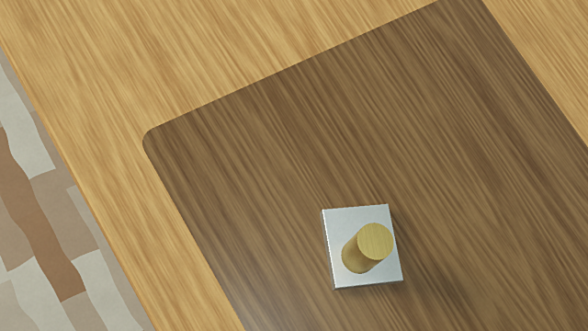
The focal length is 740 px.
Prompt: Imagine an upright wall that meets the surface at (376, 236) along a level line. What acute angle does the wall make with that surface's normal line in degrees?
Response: 0°

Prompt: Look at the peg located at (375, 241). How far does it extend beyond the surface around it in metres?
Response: 0.048 meters

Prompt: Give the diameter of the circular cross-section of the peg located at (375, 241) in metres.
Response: 0.030 meters

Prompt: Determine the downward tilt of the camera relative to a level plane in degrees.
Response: 66°

